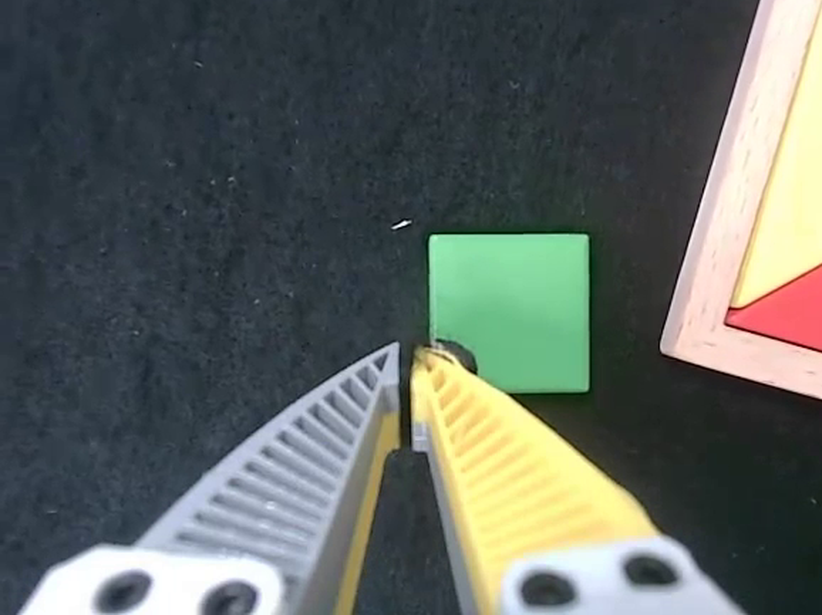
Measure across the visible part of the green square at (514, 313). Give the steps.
Real span ≈ 3.5 cm
Endpoints: (430, 313), (589, 313)
Span in the image = 589 - 430 = 159 px
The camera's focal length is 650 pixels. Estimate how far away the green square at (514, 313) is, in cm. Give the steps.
Distance = focal length · real span / span in the image = 650 · 3.5 / 159 = 14.3 cm
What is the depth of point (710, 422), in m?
0.151
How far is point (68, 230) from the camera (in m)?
0.152
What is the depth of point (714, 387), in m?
0.151
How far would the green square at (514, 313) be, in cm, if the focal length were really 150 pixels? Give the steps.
Distance = focal length · real span / span in the image = 150 · 3.5 / 159 = 3.3 cm
